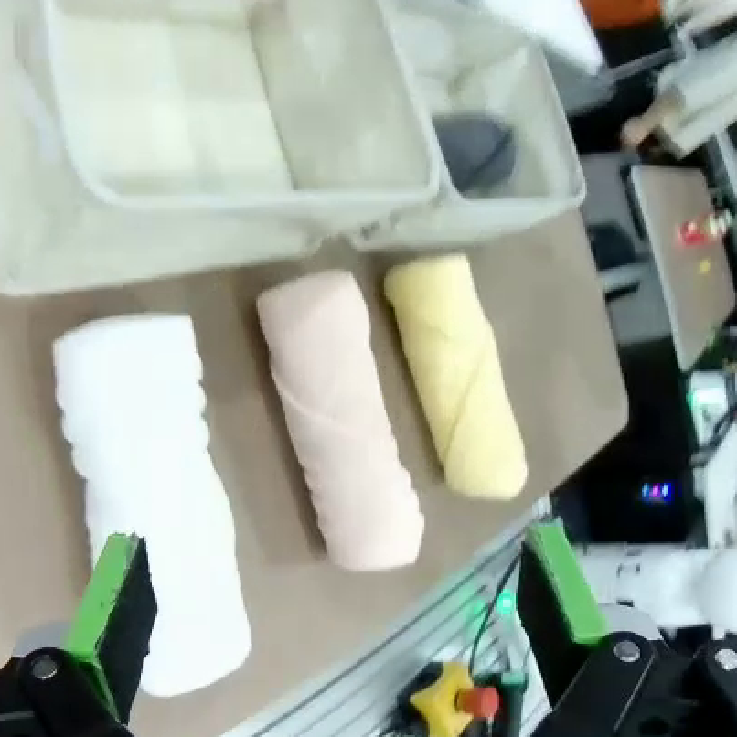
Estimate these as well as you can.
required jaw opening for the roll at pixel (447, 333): 8 centimetres
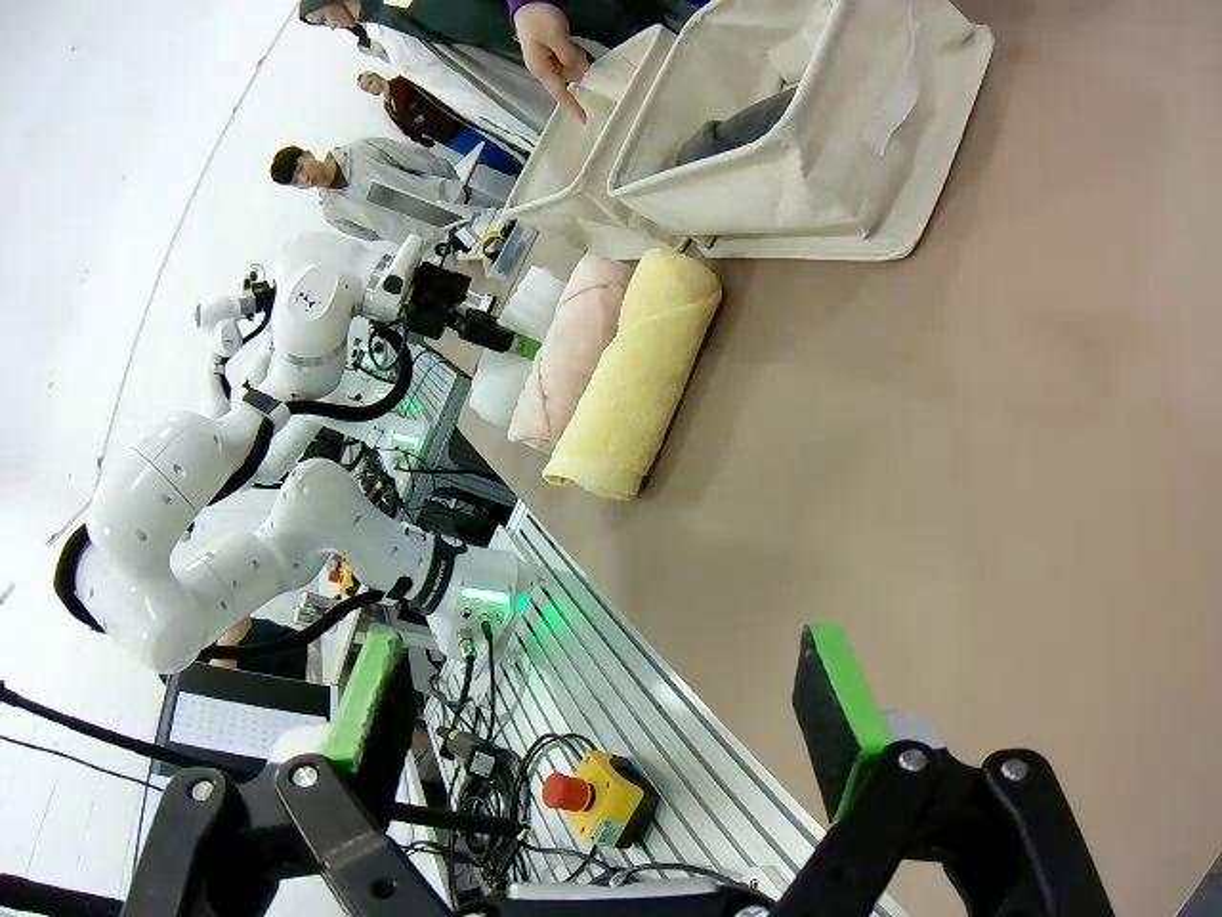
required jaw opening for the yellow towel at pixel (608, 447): 7 centimetres
